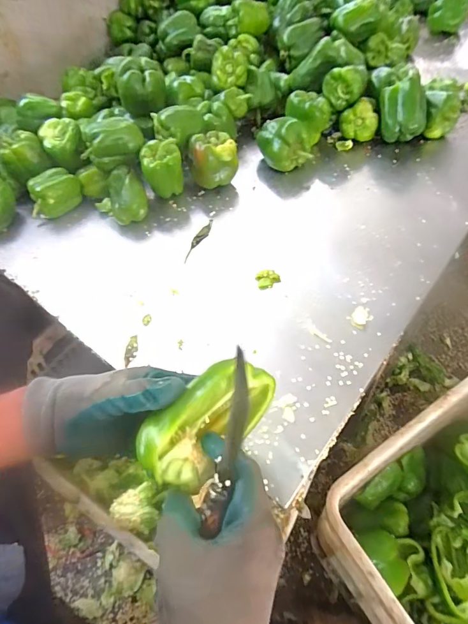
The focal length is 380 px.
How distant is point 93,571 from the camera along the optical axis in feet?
2.283

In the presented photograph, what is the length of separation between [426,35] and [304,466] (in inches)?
58.82

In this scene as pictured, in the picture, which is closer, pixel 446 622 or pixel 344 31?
pixel 446 622

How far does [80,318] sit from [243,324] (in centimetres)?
25.4

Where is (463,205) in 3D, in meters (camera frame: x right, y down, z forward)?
(0.420, -0.194, 0.689)

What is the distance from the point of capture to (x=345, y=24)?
903 mm

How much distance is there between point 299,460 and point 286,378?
0.106 meters

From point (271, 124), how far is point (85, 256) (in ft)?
1.511

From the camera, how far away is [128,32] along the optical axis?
1077 millimetres

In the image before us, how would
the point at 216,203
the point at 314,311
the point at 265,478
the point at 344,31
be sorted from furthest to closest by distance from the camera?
the point at 344,31 → the point at 216,203 → the point at 314,311 → the point at 265,478

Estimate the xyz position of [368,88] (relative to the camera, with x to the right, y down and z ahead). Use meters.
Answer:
(0.306, -0.507, 0.856)

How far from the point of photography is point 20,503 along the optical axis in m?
0.409

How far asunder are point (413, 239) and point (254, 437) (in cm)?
43.4

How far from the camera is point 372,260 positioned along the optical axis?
2.027 feet

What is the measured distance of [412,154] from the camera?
0.803m

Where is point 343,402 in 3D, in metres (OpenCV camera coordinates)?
(0.137, 0.113, 0.471)

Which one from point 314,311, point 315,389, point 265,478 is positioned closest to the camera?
point 265,478

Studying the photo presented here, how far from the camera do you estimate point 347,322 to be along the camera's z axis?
1.783 ft

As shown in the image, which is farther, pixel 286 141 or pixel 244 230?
pixel 286 141

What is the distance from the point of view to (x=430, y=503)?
2.169ft

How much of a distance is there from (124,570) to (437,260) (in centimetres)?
75.1

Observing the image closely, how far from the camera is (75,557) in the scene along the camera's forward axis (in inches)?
28.02

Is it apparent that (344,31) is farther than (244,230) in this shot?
Yes
